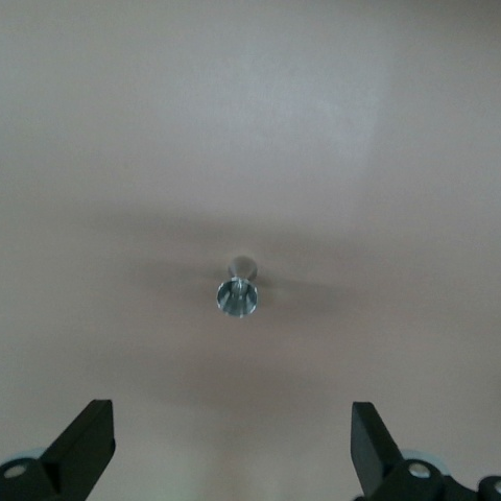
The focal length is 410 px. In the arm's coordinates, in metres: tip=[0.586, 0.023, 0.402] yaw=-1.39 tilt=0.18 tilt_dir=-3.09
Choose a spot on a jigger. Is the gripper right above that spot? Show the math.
Jigger: pixel (238, 291)
Where the gripper would land: (259, 221)
Error right in the picture ≈ -0.023 m
Error up in the picture ≈ -0.064 m
Picture right, in the arm's axes = (cos(yaw), sin(yaw)) = (cos(-1.39), sin(-1.39)) = (0.180, -0.984)
Picture up, in the arm's axes = (-sin(yaw), cos(yaw)) = (0.984, 0.180)
Move = error right × picture right + error up × picture up = -0.023 × (0.180, -0.984) + (-0.064) × (0.984, 0.180) = (-0.067, 0.011) m
New position = tip + move = (0.586, 0.023) + (-0.067, 0.011) = (0.519, 0.034) m
Length of the move = √((-0.067)² + 0.011²) = 0.068 m
Lined up (within 0.02 m)? 0.068 ≥ 0.02, so no
